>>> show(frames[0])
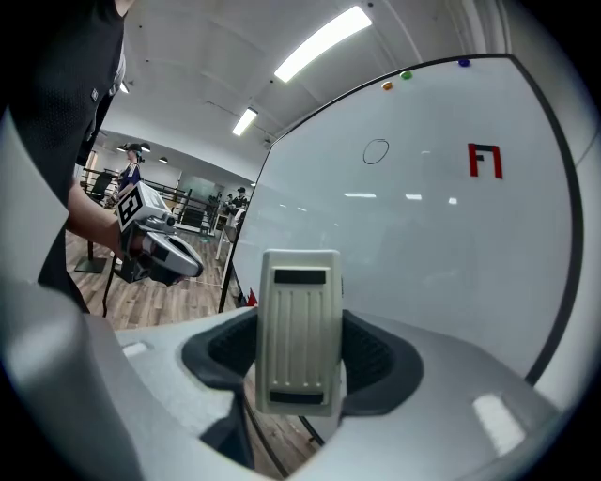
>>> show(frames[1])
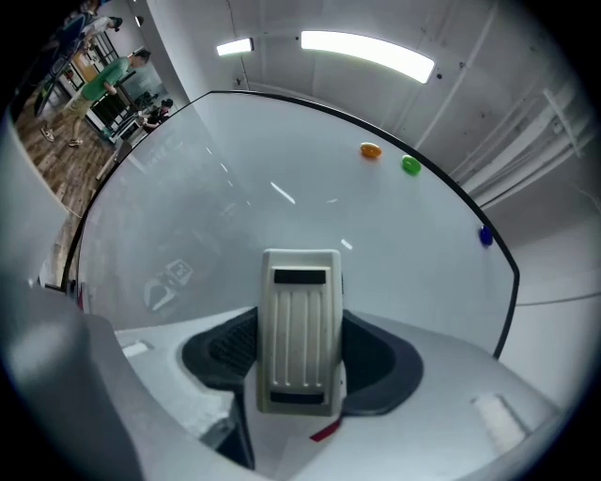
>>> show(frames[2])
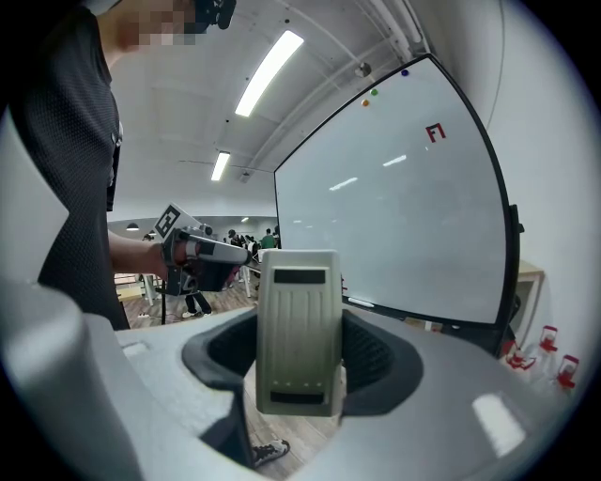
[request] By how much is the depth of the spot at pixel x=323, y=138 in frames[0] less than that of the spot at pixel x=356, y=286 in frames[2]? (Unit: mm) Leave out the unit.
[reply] 170
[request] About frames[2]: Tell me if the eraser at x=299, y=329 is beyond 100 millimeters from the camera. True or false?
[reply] false
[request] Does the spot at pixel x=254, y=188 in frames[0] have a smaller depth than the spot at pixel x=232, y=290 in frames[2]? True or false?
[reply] true
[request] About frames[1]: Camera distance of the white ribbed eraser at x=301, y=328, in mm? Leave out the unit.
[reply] 75
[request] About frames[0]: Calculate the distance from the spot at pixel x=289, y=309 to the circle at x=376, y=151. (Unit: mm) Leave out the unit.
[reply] 308
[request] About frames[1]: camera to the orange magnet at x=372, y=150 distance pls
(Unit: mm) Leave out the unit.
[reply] 163
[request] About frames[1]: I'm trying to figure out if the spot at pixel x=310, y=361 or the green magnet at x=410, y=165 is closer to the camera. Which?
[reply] spot at pixel x=310, y=361
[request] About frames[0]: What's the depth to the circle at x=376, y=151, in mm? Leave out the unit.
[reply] 235
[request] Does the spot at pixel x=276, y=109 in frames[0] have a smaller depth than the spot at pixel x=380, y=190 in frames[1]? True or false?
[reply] false
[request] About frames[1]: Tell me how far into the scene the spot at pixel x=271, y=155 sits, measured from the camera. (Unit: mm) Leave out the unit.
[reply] 178
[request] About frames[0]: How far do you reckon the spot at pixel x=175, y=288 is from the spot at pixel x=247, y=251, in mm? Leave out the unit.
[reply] 1610
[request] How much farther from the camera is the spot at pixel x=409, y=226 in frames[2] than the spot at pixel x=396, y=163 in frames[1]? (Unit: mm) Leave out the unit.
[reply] 220
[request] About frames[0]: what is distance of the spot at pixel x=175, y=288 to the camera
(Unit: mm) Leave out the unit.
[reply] 1411
